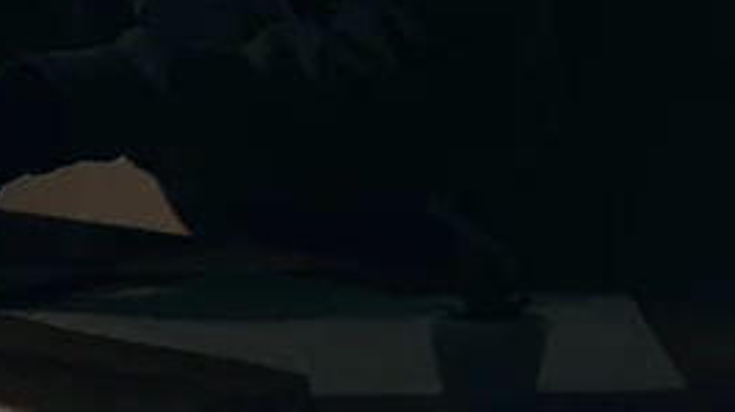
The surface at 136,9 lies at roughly 255.0cm from the camera.
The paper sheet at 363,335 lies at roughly 216.5cm from the camera.
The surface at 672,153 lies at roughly 247.5cm from the camera.
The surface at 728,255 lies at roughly 249.9cm from the camera.
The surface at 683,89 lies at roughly 247.4cm from the camera.
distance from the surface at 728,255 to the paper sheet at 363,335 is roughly 43.4cm
